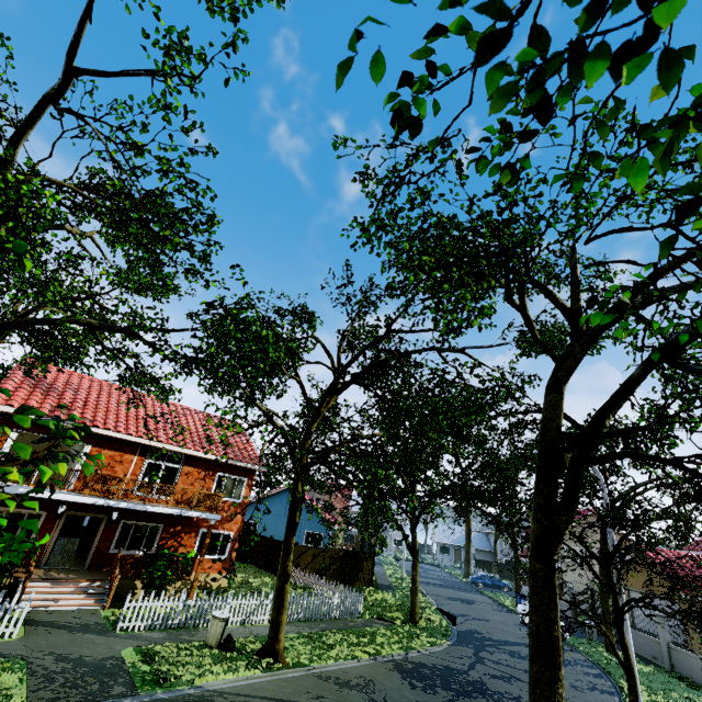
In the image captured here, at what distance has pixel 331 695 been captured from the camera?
34.3ft

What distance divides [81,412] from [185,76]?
662 inches

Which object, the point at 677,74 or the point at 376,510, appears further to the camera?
the point at 376,510

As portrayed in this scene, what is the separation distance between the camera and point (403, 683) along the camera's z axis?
12.1 metres

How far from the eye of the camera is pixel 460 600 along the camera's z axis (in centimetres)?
2989

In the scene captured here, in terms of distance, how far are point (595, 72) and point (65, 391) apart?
77.2ft

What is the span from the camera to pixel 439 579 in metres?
41.3

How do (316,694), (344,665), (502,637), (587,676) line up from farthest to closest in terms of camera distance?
1. (502,637)
2. (587,676)
3. (344,665)
4. (316,694)

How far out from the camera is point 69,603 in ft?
43.7

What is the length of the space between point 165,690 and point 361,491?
7.28 meters

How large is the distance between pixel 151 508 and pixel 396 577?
29.7 metres

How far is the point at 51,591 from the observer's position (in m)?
13.3

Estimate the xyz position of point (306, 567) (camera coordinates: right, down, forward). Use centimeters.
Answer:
(-318, 1552, 2514)

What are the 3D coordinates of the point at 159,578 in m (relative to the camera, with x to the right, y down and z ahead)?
(-8.09, 9.62, 14.84)

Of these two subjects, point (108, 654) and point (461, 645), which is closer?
point (108, 654)

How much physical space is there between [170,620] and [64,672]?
439 centimetres

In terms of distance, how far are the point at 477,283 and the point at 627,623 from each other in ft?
41.7

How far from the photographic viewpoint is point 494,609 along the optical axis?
2848 centimetres

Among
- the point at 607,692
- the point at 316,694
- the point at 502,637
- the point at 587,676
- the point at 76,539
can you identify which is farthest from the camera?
the point at 76,539

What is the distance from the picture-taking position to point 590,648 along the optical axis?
2058 cm

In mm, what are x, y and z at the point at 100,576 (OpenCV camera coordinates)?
(-10800, 9713, 15125)

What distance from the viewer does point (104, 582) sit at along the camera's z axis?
14570 mm

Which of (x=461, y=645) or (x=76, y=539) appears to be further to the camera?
(x=76, y=539)
